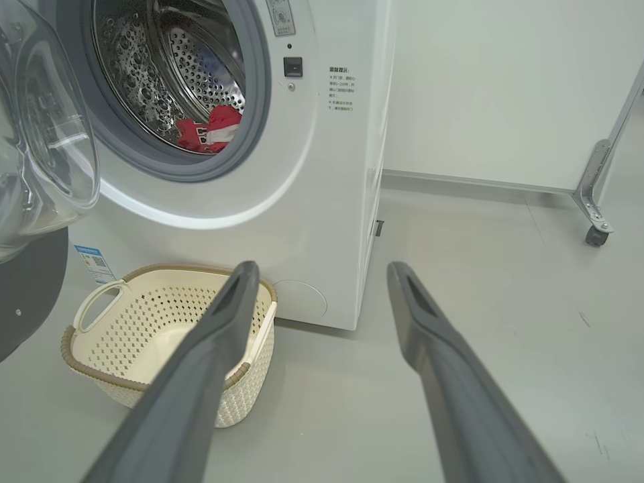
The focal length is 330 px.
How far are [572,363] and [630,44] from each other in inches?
27.11

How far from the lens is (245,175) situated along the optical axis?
459mm

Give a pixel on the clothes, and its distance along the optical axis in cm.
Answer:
(210, 129), 50.1 cm

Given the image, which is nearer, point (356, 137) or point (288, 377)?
point (356, 137)

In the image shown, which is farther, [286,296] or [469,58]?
[469,58]

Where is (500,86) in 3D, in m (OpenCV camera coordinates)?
(0.437, -0.382, 0.816)

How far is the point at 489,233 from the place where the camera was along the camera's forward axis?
2.921 ft

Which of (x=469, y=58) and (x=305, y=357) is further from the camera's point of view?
(x=469, y=58)

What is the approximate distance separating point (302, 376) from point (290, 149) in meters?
0.362

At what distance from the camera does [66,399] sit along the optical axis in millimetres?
503

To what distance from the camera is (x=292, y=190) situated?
1.429 ft

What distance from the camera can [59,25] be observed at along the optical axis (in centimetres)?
38.3

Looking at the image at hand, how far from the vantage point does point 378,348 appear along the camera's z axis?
59.3 cm

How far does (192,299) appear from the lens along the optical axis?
58.7cm

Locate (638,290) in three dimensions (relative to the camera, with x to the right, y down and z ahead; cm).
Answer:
(68.5, 10.7, 71.7)

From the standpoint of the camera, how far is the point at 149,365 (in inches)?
21.71

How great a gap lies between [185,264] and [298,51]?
39.4 cm

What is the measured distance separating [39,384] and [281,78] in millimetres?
621
